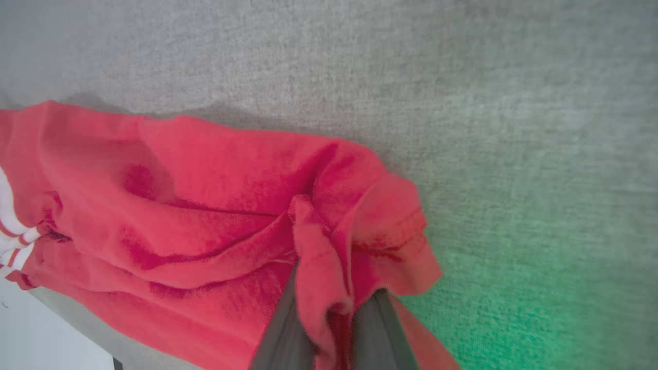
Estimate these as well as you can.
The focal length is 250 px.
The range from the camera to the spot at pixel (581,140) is 6.1 cm.
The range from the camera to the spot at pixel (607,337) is 6.4 cm.
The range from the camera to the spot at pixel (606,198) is 6.0 cm.
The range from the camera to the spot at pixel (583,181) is 6.2 cm.
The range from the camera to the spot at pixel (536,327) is 7.1 cm.
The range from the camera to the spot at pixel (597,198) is 6.1 cm.
